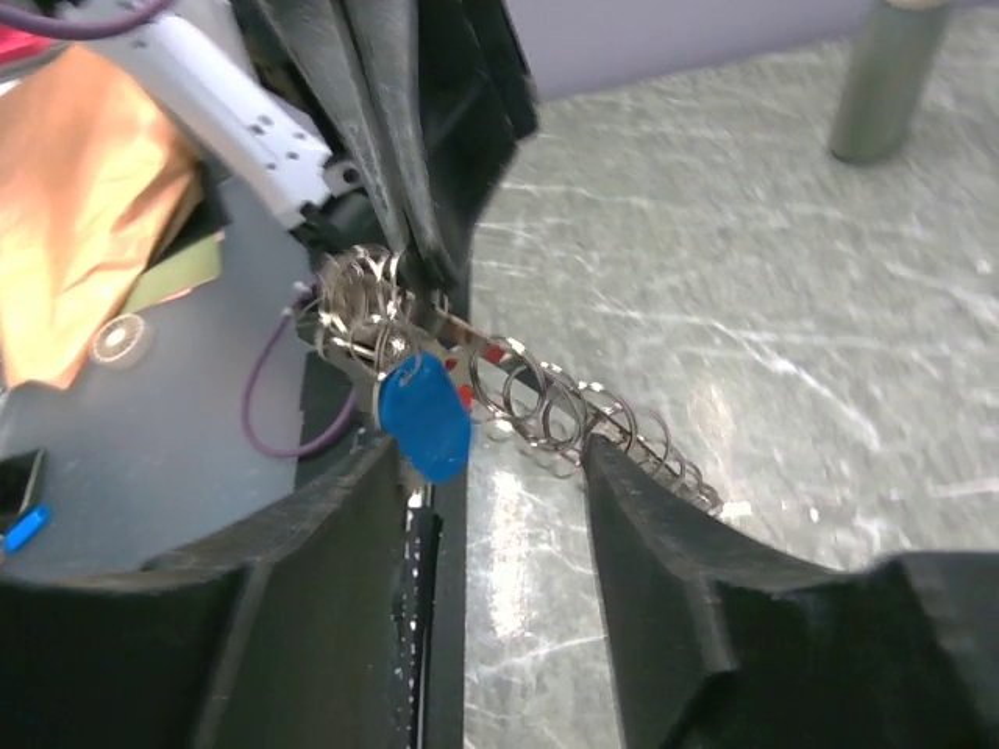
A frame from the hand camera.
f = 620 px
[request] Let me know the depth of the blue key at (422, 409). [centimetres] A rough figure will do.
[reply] 14 centimetres
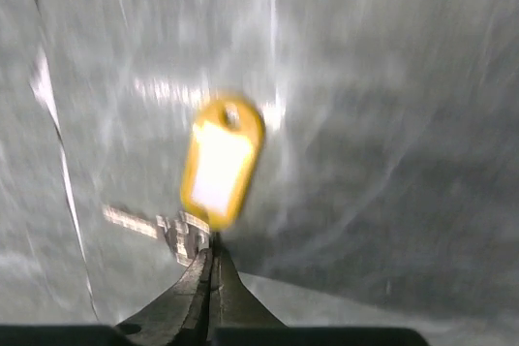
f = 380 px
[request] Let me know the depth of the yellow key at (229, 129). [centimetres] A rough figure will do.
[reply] 12 centimetres
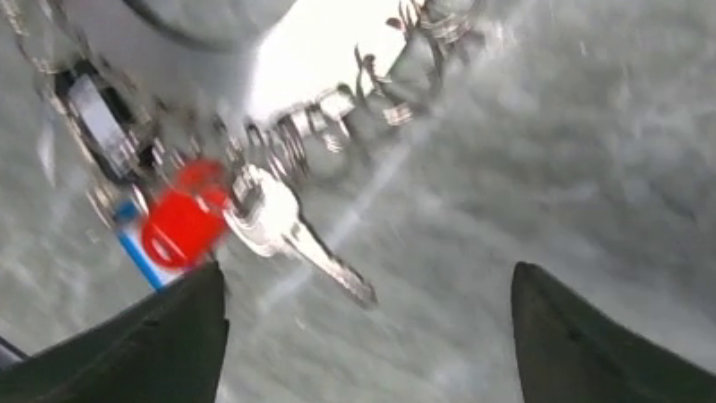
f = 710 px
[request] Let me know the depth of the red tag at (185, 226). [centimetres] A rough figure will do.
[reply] 22 centimetres
